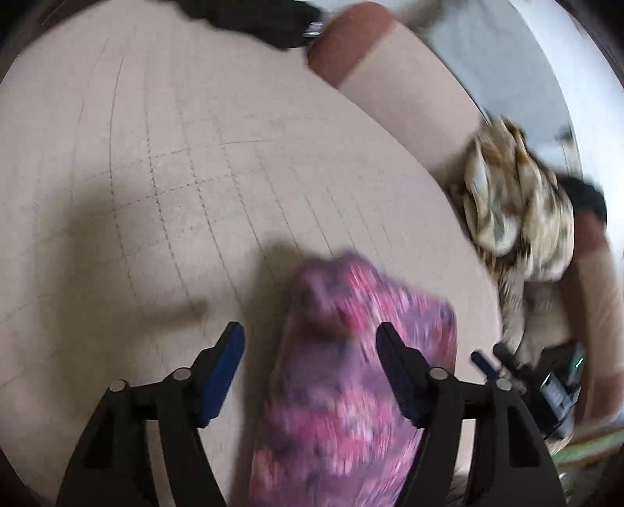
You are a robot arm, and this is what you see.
Operator: what is the distance from camera to the spot at [420, 128] minus the distance to the spot at [139, 147]
Measure in m. Round it. Digits only.
Robot: 0.31
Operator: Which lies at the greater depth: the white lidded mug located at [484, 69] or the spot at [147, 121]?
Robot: Not visible
Operator: In this photo, does the spot at [420, 343] lie less than 0.088 m from the point the shot was taken from? Return a boolean.
Robot: False
Operator: Find the distance between the purple floral garment located at [343, 390] and the camera. Measure in m. Round it. Digits only.
Robot: 0.13
